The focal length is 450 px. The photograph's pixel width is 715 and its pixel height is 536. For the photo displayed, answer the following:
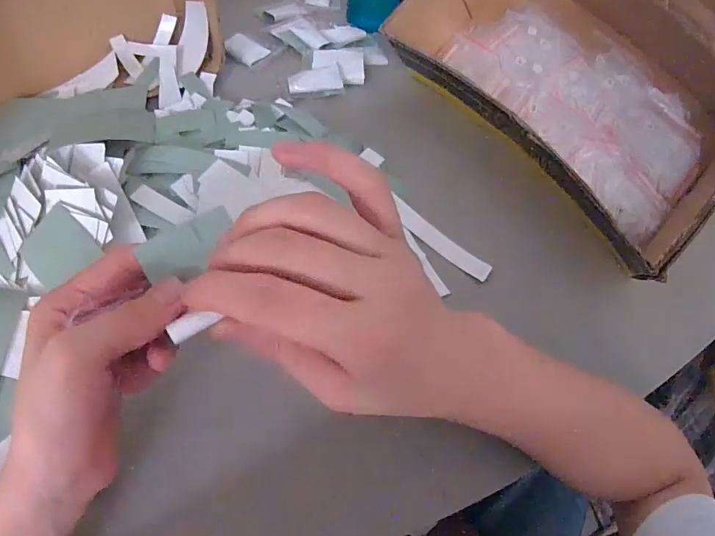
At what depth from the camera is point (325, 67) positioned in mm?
426

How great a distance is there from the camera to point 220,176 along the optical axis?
33.1 centimetres

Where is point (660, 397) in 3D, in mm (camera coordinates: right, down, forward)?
(273, 98, 321)

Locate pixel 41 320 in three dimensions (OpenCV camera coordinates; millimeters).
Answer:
(-143, 20, 169)

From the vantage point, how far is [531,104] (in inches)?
15.60

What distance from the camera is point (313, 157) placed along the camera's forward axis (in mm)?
189

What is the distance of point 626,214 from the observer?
0.360 meters

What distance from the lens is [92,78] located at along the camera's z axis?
390 millimetres

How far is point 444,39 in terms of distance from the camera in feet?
1.390

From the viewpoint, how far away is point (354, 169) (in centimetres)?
19.4

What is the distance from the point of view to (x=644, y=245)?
1.155ft

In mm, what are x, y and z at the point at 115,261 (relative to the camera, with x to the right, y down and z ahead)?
(-117, -6, 199)
